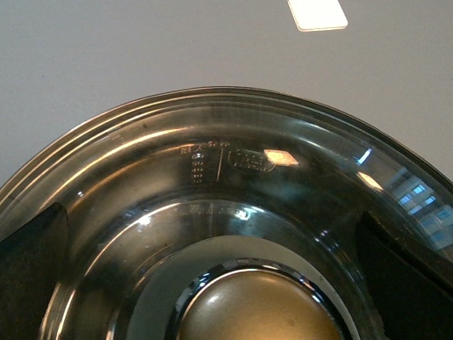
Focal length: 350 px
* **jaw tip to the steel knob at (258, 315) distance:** 0.03 meters.
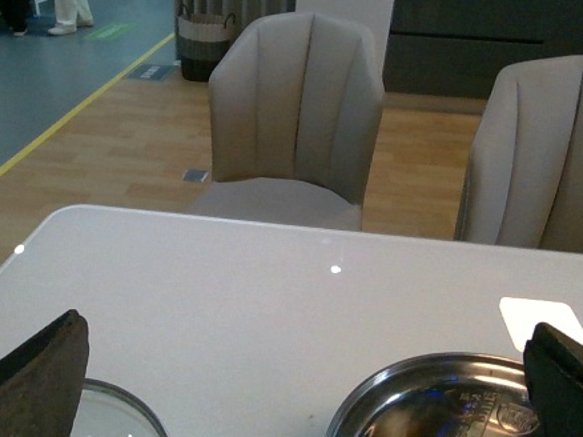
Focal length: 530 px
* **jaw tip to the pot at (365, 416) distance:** 0.27 meters.
